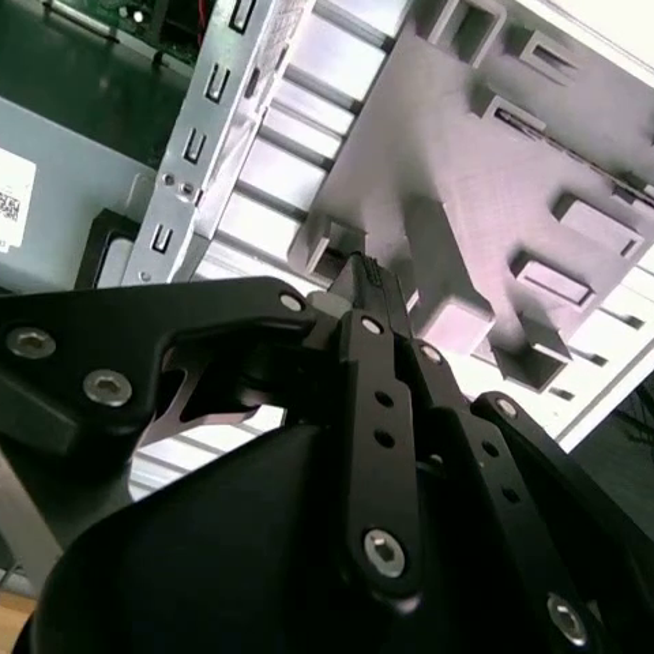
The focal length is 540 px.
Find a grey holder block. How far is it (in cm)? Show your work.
Position in the image: (571, 211)
Edges: (556, 203), (638, 250)
Apparent size = sqrt((638 - 556)^2 + (250 - 203)^2) = 95 px
Real size ≈ 6.4 cm
Distance = focal length * real size / apparent size = 540 * 6.4 / 95 = 36.4 cm
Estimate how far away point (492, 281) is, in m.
0.382
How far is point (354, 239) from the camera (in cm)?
35.9
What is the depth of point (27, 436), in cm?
7.1
